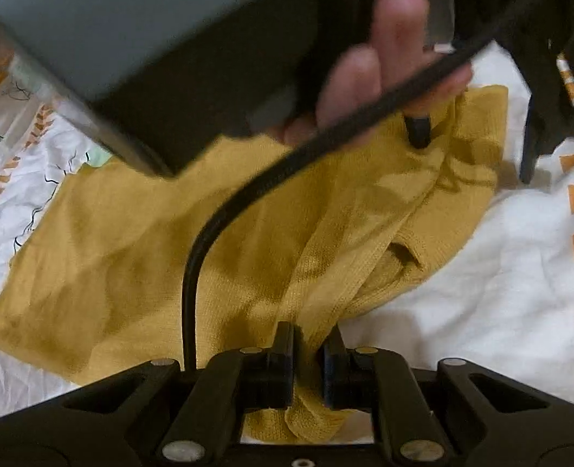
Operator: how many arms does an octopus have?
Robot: eight arms
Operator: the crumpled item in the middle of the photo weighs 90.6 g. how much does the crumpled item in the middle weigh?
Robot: it weighs 90.6 g.
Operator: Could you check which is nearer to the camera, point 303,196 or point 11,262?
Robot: Point 303,196.
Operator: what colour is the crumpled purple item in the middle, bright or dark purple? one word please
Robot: mustard
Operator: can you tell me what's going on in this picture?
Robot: a mustard-yellow piece of fabric lies crumpled on a white sheet, with black gripper parts at the bottom and another black device with a cable and some fingers at the top.
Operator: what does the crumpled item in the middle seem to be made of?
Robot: soft, thin fabric
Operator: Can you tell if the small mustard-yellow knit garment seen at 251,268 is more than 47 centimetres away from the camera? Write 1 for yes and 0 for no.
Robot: 0
